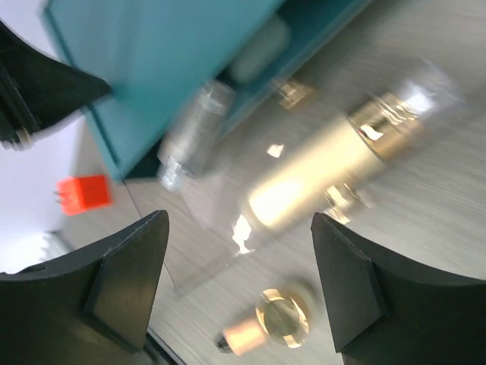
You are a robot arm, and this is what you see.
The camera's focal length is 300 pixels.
As the wrist camera sees it, which direction, right or left, takes the gripper away from contact with the gold cap at (318,172)?
=> left
One statement says the gold cap at (318,172) is right of the image centre; another says it is left. Which should be accepted, the first or the second?
=> the first
